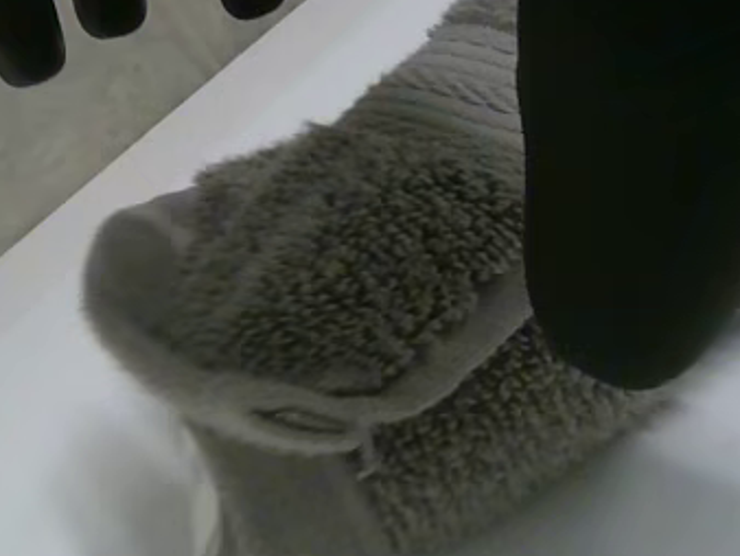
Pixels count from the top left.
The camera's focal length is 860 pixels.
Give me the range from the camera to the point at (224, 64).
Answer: 595 millimeters, roughly.
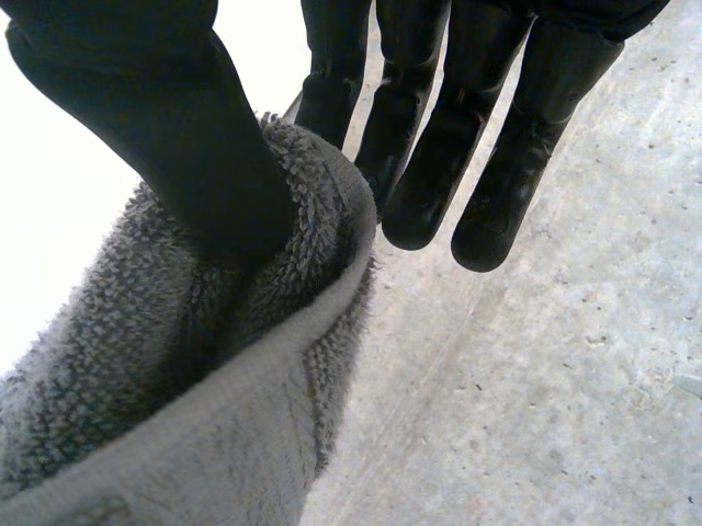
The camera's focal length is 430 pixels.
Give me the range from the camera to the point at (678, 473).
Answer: 518 millimeters, roughly.
